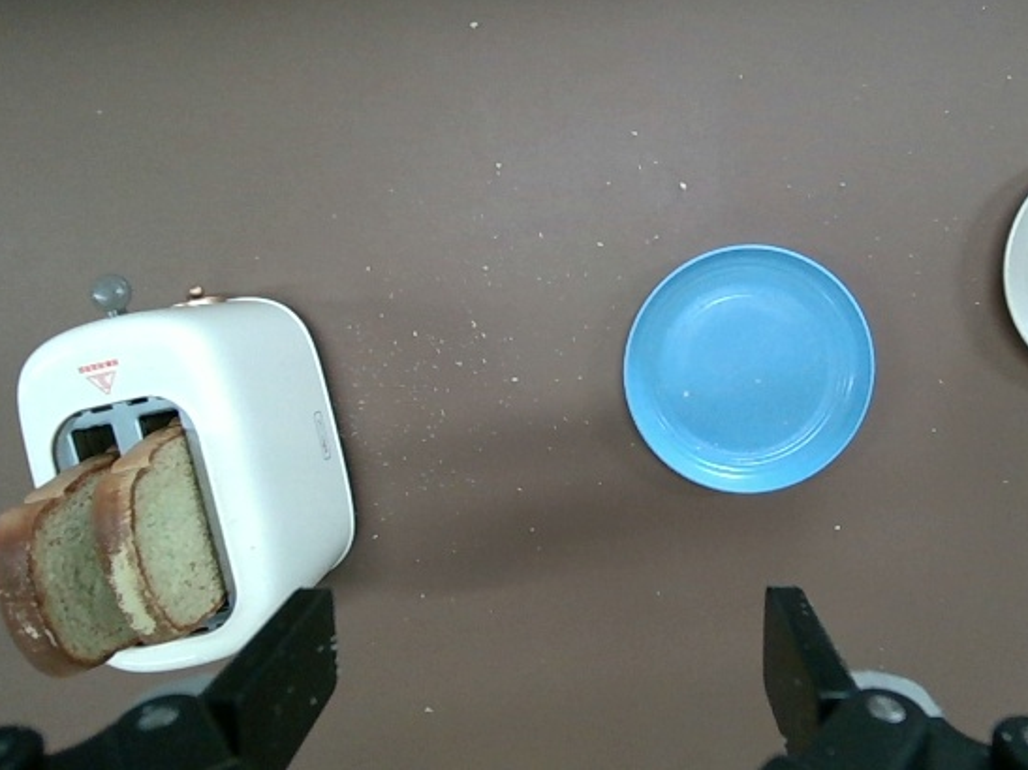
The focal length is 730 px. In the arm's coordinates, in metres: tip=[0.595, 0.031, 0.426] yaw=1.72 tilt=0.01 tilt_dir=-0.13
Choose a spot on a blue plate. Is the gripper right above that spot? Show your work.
Blue plate: at (748, 352)
Where the gripper would land: (588, 351)
Gap right in the picture: about 0.129 m
Gap up in the picture: about -0.002 m
Picture right, in the arm's axes = (cos(yaw), sin(yaw)) = (cos(1.72), sin(1.72)) = (-0.149, 0.989)
Picture up, in the arm's axes = (-sin(yaw), cos(yaw)) = (-0.989, -0.149)
Move = gap right * picture right + gap up * picture up = 0.129 * (-0.149, 0.989) + (-0.002) * (-0.989, -0.149) = (-0.017, 0.128) m
New position = tip + move = (0.595, 0.031) + (-0.017, 0.128) = (0.578, 0.159) m
Distance to move = sqrt((-0.017)^2 + 0.128^2) = 0.129 m
Lined up (within 0.02 m)? 0.129 >= 0.02, so no
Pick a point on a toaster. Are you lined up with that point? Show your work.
Toaster: at (226, 365)
Where the gripper would land: (588, 351)
Gap right in the picture: about -0.221 m
Gap up in the picture: about 0.016 m
Picture right, in the arm's axes = (cos(yaw), sin(yaw)) = (cos(1.72), sin(1.72)) = (-0.149, 0.989)
Picture up, in the arm's axes = (-sin(yaw), cos(yaw)) = (-0.989, -0.149)
Move = gap right * picture right + gap up * picture up = -0.221 * (-0.149, 0.989) + 0.016 * (-0.989, -0.149) = (0.017, -0.221) m
New position = tip + move = (0.595, 0.031) + (0.017, -0.221) = (0.612, -0.190) m
Distance to move = sqrt(0.017^2 + (-0.221)^2) = 0.222 m
Lined up (within 0.02 m)? 0.222 >= 0.02, so no
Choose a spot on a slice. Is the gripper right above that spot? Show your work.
Slice: at (59, 609)
Where the gripper would land: (588, 351)
Gap right in the picture: about -0.273 m
Gap up in the picture: about -0.099 m
Picture right, in the arm's axes = (cos(yaw), sin(yaw)) = (cos(1.72), sin(1.72)) = (-0.149, 0.989)
Picture up, in the arm's axes = (-sin(yaw), cos(yaw)) = (-0.989, -0.149)
Move = gap right * picture right + gap up * picture up = -0.273 * (-0.149, 0.989) + (-0.099) * (-0.989, -0.149) = (0.139, -0.255) m
New position = tip + move = (0.595, 0.031) + (0.139, -0.255) = (0.734, -0.224) m
Distance to move = sqrt(0.139^2 + (-0.255)^2) = 0.290 m
Lined up (within 0.02 m)? 0.290 >= 0.02, so no
